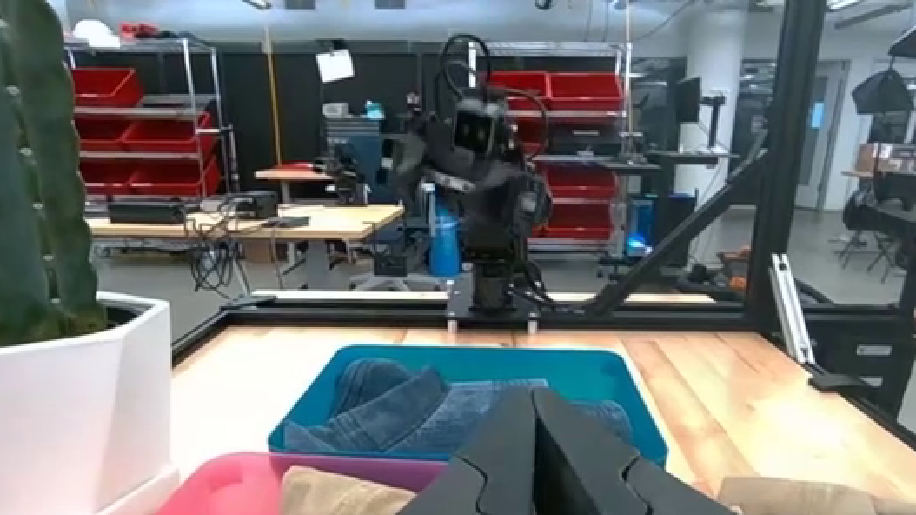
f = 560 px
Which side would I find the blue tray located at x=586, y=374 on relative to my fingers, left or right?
right
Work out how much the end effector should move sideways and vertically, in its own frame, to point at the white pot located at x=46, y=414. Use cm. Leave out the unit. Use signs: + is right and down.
[-26.9, 11.1]
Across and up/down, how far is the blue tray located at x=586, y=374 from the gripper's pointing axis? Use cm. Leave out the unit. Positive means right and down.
[8.3, 16.5]
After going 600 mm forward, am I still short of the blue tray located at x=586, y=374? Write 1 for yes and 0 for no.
0
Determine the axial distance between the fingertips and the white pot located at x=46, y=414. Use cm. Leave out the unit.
19.3
